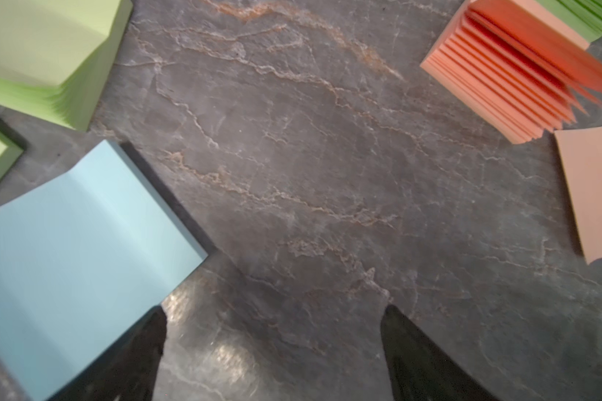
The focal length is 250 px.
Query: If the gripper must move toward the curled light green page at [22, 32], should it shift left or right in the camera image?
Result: left
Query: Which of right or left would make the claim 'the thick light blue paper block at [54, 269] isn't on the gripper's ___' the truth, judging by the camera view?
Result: right
